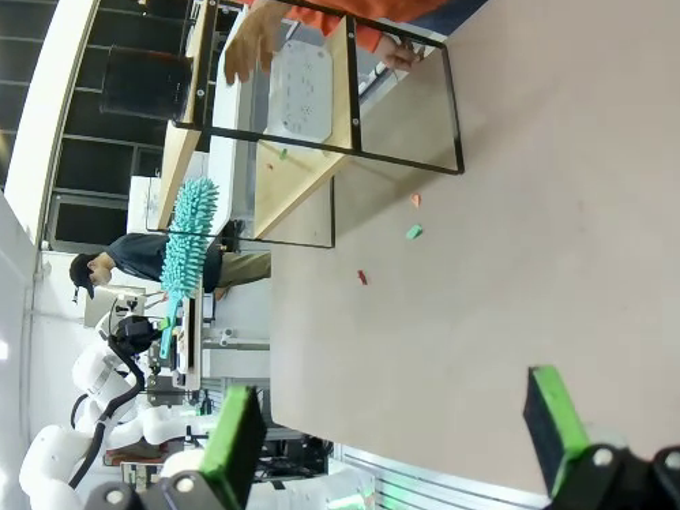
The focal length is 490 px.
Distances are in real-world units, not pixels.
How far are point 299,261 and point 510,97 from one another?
0.691 metres

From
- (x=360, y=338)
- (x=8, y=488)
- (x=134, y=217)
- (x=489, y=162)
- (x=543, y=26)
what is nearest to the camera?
(x=543, y=26)

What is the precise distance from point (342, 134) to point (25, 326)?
532.4 centimetres

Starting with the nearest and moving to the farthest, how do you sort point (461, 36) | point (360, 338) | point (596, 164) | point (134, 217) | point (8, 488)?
point (596, 164), point (461, 36), point (360, 338), point (8, 488), point (134, 217)

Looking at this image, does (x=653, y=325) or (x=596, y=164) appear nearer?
(x=653, y=325)

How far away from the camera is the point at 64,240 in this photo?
4.947 meters

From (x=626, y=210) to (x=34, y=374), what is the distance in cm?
578.2

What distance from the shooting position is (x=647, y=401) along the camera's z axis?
34.8 cm

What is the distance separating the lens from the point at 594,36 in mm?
417

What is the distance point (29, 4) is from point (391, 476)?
20.902 ft

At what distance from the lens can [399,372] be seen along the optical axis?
709 millimetres

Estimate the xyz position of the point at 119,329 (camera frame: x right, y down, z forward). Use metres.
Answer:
(-0.543, 0.185, 1.118)

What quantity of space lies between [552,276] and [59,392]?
563.1 centimetres

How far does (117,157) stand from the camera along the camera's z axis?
5.184m

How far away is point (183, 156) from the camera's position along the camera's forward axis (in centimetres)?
59.0

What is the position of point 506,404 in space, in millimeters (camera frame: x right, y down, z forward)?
(185, 166, 508)

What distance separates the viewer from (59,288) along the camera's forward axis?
484.3 cm

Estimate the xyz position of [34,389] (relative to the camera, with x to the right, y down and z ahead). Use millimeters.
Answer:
(-3411, 1520, 4619)

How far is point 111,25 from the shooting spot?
500.1cm

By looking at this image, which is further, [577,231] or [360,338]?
[360,338]

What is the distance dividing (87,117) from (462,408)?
18.312 feet

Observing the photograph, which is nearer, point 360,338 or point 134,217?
point 360,338

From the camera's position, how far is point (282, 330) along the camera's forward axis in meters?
1.207
